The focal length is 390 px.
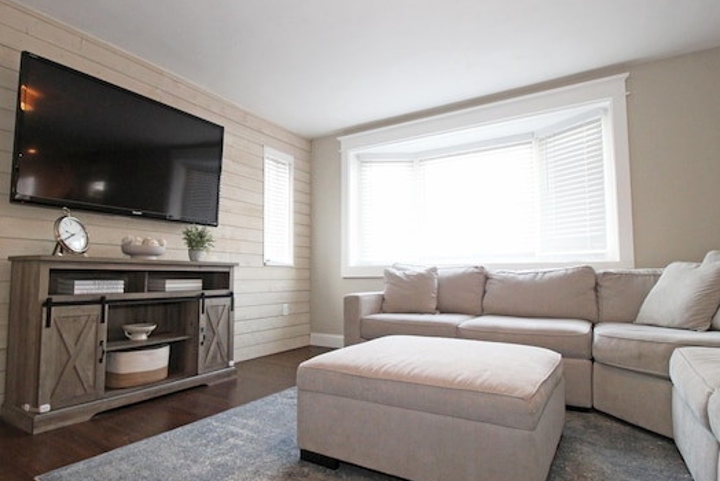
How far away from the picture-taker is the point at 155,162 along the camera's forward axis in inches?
107

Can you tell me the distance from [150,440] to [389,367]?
1.23 meters

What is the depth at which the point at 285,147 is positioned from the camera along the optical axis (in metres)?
4.25

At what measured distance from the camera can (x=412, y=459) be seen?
53.1 inches

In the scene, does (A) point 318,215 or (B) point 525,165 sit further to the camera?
(A) point 318,215

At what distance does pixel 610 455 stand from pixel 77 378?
8.61ft

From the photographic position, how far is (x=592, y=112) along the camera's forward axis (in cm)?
337

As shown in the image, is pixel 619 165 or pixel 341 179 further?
pixel 341 179

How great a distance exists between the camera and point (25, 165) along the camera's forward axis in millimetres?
2008

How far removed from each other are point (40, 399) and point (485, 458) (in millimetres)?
2064

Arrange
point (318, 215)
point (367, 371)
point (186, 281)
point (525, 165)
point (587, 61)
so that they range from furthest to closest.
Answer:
point (318, 215) > point (525, 165) > point (587, 61) > point (186, 281) > point (367, 371)

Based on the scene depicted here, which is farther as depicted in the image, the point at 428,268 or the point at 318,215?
the point at 318,215

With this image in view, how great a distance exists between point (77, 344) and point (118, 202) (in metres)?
0.96

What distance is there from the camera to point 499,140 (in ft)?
12.8

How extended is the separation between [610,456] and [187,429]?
198cm

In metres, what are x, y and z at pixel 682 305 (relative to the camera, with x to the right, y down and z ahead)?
(1.79, 0.37, 2.31)

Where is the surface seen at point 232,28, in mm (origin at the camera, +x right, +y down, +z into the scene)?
(-843, -1389, 2534)

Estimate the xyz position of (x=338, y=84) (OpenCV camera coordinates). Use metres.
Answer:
(-0.20, -1.33, 3.36)

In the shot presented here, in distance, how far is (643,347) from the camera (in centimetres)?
206

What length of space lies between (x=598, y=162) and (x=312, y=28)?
98.2 inches

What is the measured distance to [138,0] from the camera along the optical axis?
2.23 metres

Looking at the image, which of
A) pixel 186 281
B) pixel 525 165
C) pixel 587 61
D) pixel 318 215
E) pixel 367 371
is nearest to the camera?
pixel 367 371

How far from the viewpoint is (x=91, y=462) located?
150 centimetres
